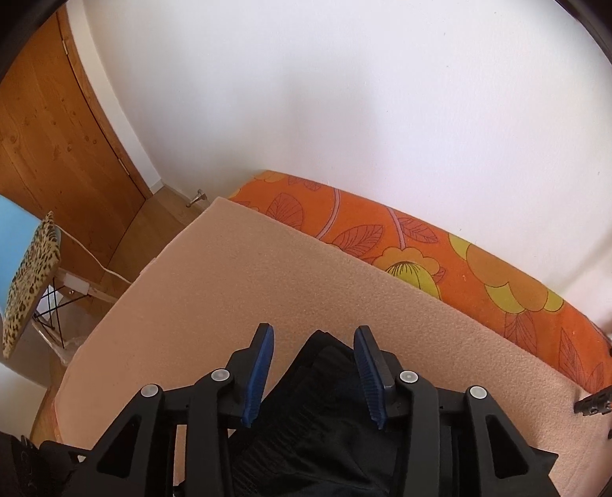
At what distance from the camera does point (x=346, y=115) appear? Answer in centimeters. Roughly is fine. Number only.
22
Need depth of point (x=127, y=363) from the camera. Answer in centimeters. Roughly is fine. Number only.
21
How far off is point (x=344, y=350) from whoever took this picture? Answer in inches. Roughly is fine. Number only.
7
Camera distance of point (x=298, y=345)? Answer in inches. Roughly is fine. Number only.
8
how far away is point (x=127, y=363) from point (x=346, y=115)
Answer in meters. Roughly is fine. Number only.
0.37
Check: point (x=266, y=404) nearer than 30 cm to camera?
Yep
